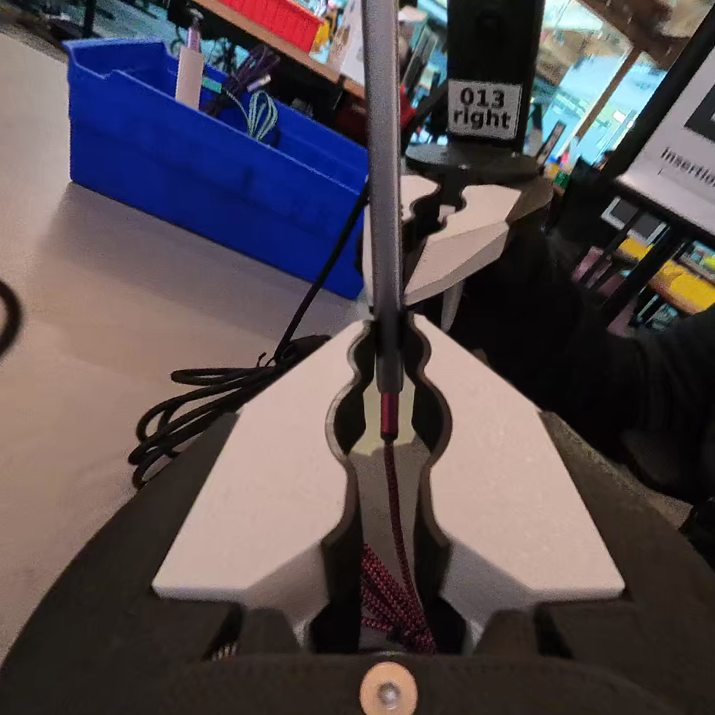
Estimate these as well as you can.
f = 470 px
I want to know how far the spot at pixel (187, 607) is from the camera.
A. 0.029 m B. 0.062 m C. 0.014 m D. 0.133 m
B. 0.062 m
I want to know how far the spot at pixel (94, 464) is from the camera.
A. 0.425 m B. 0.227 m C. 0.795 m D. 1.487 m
B. 0.227 m
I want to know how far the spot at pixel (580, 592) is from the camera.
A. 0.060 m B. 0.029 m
A. 0.060 m
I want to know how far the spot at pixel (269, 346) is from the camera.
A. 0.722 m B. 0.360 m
B. 0.360 m
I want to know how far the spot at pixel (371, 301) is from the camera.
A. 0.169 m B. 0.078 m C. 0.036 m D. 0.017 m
A. 0.169 m
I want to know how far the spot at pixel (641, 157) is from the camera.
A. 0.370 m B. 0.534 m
B. 0.534 m
